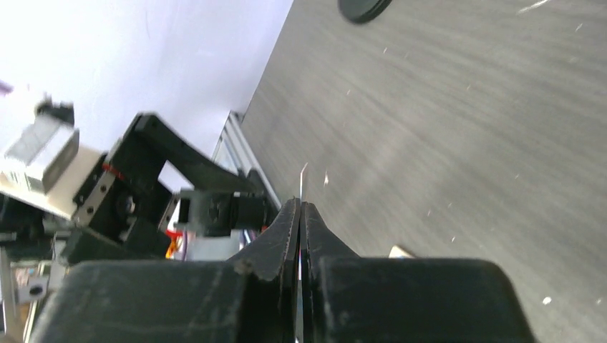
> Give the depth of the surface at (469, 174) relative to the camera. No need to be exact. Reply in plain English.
Looks like 29 cm.
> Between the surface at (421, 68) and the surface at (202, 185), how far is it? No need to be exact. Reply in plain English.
About 27 cm, straight-line.
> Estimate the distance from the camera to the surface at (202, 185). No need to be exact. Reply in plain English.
The depth is 32 cm.
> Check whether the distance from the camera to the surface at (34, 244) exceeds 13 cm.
Yes
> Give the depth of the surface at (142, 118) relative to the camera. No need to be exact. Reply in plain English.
I'd say 27 cm.
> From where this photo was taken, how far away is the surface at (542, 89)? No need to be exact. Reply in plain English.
Approximately 25 cm.
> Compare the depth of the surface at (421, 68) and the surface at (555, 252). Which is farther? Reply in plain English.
The surface at (421, 68).
